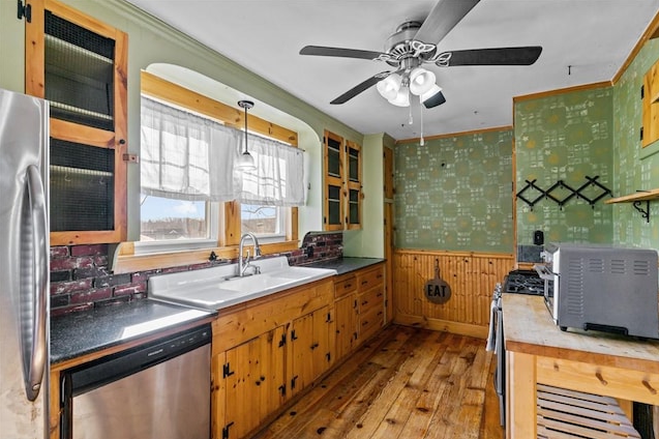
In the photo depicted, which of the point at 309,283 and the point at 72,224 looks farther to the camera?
the point at 309,283

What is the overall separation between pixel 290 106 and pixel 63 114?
174 centimetres

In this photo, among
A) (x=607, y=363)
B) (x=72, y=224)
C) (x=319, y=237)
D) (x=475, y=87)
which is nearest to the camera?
(x=607, y=363)

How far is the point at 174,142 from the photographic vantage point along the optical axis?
85.9 inches

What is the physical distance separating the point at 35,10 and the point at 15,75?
1.02 ft

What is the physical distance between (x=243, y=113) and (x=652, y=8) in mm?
2661

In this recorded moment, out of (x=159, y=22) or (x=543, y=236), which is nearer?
(x=159, y=22)

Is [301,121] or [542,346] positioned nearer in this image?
[542,346]

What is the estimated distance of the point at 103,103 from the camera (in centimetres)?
165

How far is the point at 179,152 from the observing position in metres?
2.21

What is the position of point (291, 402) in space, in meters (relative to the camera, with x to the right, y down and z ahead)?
(-0.28, 1.36, 2.45)

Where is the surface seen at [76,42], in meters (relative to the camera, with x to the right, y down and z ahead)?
(-1.19, -0.83, 1.55)

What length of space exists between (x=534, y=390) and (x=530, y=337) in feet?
0.68

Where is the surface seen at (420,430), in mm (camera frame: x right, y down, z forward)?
(613, 1415, 2204)

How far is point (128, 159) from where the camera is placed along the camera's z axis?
1.70m

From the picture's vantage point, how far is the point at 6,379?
103cm

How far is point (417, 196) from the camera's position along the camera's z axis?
445 centimetres

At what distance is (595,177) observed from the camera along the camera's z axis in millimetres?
2738

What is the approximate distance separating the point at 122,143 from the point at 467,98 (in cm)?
275

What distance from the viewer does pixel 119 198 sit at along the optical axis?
5.48ft

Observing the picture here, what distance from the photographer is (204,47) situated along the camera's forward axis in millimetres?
2086

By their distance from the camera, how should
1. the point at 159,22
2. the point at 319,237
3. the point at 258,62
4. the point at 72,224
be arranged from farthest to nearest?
the point at 319,237 → the point at 258,62 → the point at 159,22 → the point at 72,224

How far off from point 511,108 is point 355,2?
7.53ft
